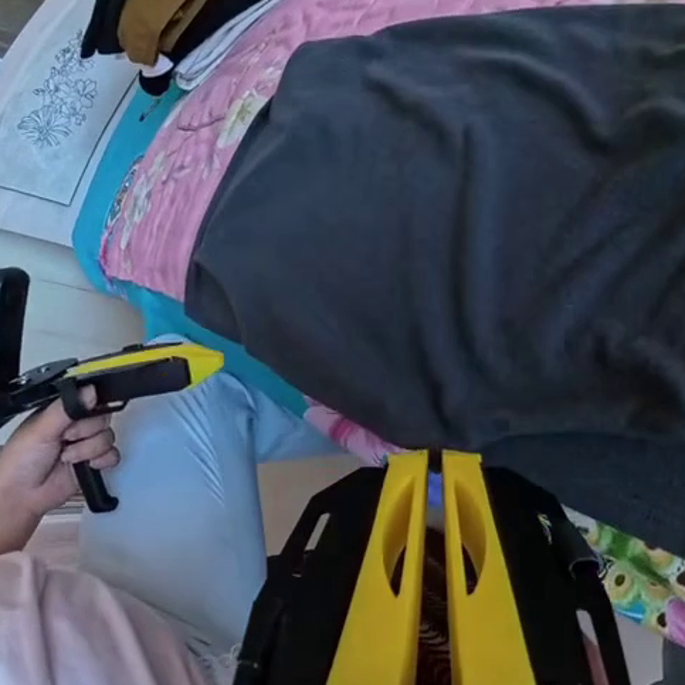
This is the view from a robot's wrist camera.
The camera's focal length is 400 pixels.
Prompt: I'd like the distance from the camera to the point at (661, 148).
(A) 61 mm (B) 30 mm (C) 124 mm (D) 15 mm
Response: C

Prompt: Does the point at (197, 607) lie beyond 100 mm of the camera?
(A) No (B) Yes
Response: B

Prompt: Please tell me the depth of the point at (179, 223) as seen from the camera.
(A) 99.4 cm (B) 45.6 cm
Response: B

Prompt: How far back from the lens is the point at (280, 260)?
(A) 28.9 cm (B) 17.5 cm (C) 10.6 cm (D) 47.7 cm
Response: A

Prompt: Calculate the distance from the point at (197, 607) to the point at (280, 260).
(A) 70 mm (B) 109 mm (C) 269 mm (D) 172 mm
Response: C

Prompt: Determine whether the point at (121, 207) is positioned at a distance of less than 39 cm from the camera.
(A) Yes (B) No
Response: B

